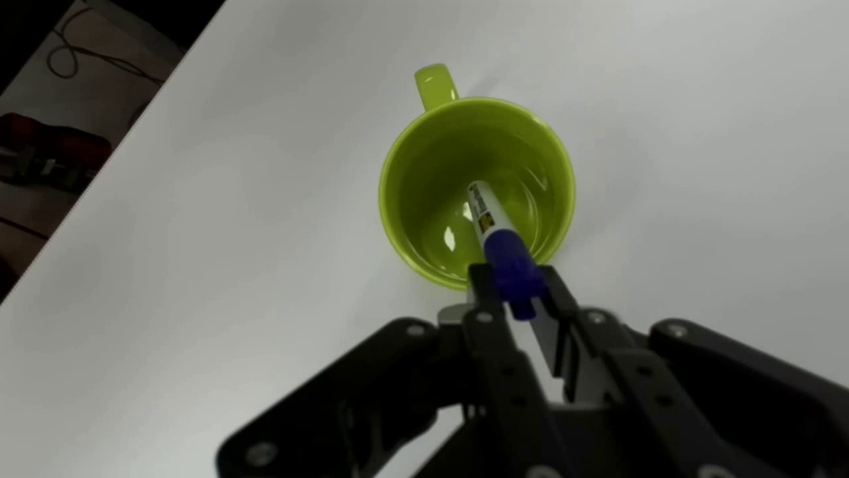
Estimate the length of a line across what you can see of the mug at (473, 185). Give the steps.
Physical size ≈ 8.4 cm
Edge pixels: (387, 155), (570, 220)
Size in pixels = √((570 - 387)² + (220 - 155)²) = 194 px
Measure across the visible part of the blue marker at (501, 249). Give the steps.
Physical size ≈ 1.5 cm
Edge pixels: (485, 257), (522, 241)
Size in pixels = √((522 - 485)² + (257 - 241)²) = 40 px
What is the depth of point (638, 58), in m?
0.304
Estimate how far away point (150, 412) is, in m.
0.320
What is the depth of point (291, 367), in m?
0.311
